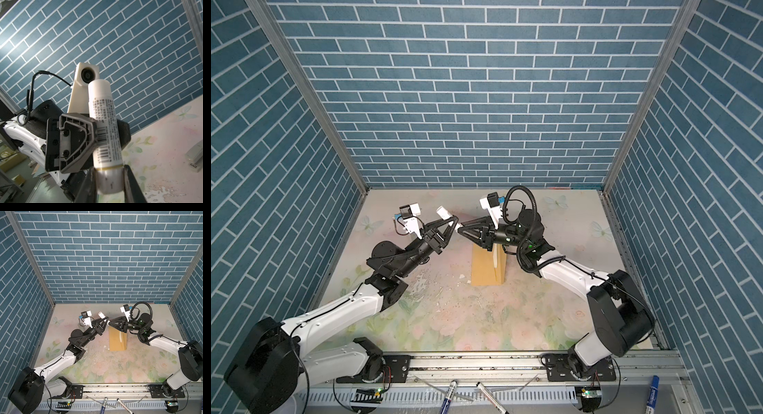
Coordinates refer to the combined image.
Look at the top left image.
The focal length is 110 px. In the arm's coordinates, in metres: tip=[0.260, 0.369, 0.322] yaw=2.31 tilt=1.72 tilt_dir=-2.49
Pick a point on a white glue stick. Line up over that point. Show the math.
White glue stick: pixel (102, 121)
Spot straight below the gripper: (107, 171)
Gap right in the image ≈ 0.015 m, after correcting for the viewing angle (in raw pixels, the point is left of the landing spot)
Gap up in the image ≈ 0.015 m
Image right, in the arm's axes = (cos(yaw), sin(yaw)) = (cos(2.31), sin(2.31)) = (-0.674, 0.739)
Image up, in the arm's axes = (-sin(yaw), cos(yaw)) = (-0.739, -0.674)
Move = gap right * image right + gap up * image up = 0.015 * (-0.674, 0.739) + 0.015 * (-0.739, -0.674) = (-0.021, 0.001) m
Target = tip + move = (0.260, 0.369) + (-0.021, 0.001) = (0.239, 0.370) m
Length of the move = sqrt((-0.021)^2 + 0.001^2) = 0.021 m
Already lined up (within 0.02 m)? 0.021 >= 0.02, so no
